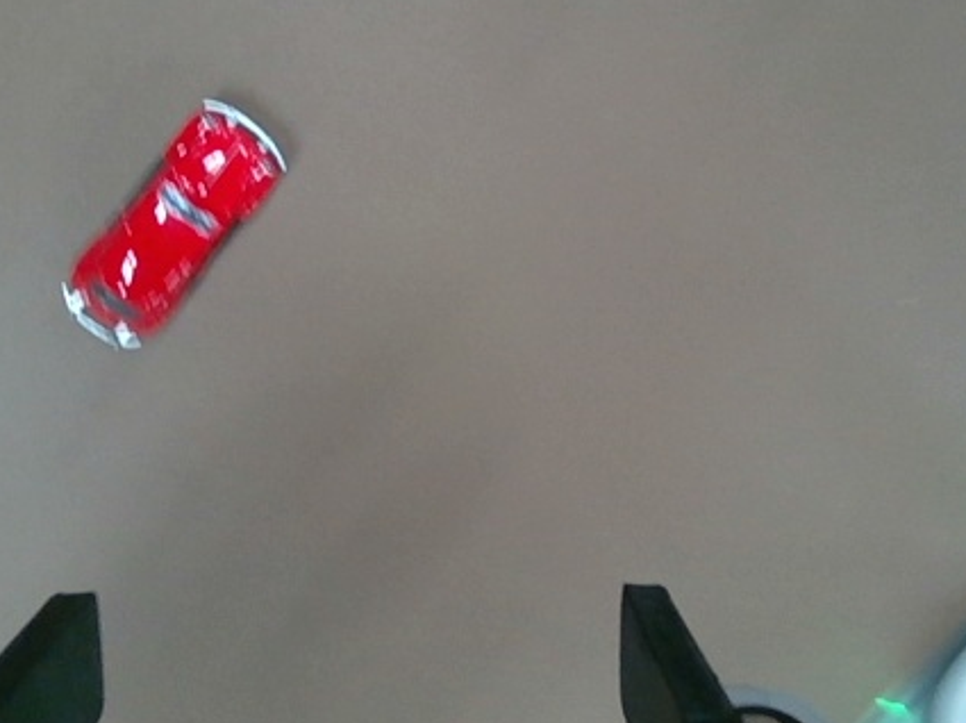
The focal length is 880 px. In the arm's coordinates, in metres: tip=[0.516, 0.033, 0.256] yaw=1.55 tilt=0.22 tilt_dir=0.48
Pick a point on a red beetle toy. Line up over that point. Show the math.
Red beetle toy: at (173, 223)
Spot straight below the gripper: (337, 253)
Error right in the image ≈ -0.068 m
Error up in the image ≈ 0.023 m
Image right, in the arm's axes = (cos(yaw), sin(yaw)) = (cos(1.55), sin(1.55)) = (0.021, 1.000)
Image up, in the arm's axes = (-sin(yaw), cos(yaw)) = (-1.000, 0.021)
Move = error right × image right + error up × image up = -0.068 × (0.021, 1.000) + 0.023 × (-1.000, 0.021) = (-0.024, -0.068) m
Target = tip + move = (0.516, 0.033) + (-0.024, -0.068) = (0.492, -0.035) m
Distance to move = √((-0.024)² + (-0.068)²) = 0.072 m
Already lined up (within 0.02 m)? 0.072 ≥ 0.02, so no
